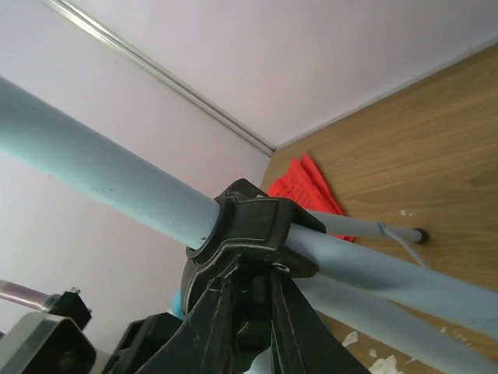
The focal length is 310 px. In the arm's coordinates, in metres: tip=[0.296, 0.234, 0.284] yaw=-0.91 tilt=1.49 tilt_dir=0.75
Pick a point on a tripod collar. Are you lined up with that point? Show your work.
Tripod collar: at (257, 226)
Going straight down, the gripper lands at: (251, 292)
Gap right in the picture: about 0.017 m
Gap up in the picture: about 0.009 m
Picture right, in the arm's axes = (cos(yaw), sin(yaw)) = (cos(-0.91), sin(-0.91)) = (0.614, -0.790)
Picture up, in the arm's axes = (-sin(yaw), cos(yaw)) = (0.790, 0.614)
Move = gap right * picture right + gap up * picture up = 0.017 * (0.614, -0.790) + 0.009 * (0.790, 0.614) = (0.018, -0.008) m
New position = tip + move = (0.296, 0.234) + (0.018, -0.008) = (0.314, 0.226) m
Distance to move = sqrt(0.018^2 + (-0.008)^2) = 0.01970 m
Lined up (within 0.02 m)? 0.01970 < 0.02, so yes
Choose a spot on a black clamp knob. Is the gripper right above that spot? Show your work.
Black clamp knob: at (250, 308)
Going straight down, the gripper lands at: (251, 292)
Gap right in the picture: about 0.002 m
Gap up in the picture: about -0.008 m
Picture right, in the arm's axes = (cos(yaw), sin(yaw)) = (cos(-0.91), sin(-0.91)) = (0.614, -0.790)
Picture up, in the arm's axes = (-sin(yaw), cos(yaw)) = (0.790, 0.614)
Move = gap right * picture right + gap up * picture up = 0.002 * (0.614, -0.790) + (-0.008) * (0.790, 0.614) = (-0.005, -0.006) m
New position = tip + move = (0.296, 0.234) + (-0.005, -0.006) = (0.291, 0.228) m
Distance to move = sqrt((-0.005)^2 + (-0.006)^2) = 0.008 m
Lined up (within 0.02 m)? 0.008 < 0.02, so yes
